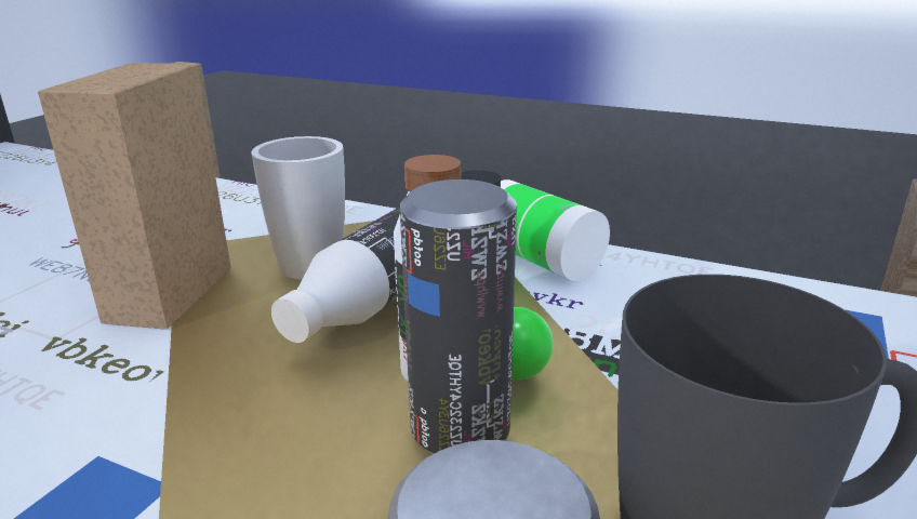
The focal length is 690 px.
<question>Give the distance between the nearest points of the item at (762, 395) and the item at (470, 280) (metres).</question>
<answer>0.057 m.</answer>
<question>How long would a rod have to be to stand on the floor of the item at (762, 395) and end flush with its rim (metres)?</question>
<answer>0.104 m.</answer>
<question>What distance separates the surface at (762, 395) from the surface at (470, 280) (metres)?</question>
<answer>0.142 m.</answer>
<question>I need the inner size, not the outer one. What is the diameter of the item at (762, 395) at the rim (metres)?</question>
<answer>0.089 m.</answer>
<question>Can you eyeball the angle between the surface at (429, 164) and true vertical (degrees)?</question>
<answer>90°.</answer>
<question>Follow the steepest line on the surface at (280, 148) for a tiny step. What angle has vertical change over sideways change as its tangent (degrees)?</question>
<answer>89°.</answer>
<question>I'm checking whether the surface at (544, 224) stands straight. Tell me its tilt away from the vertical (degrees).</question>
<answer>38°.</answer>
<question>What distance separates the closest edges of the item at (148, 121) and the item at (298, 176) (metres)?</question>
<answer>0.030 m.</answer>
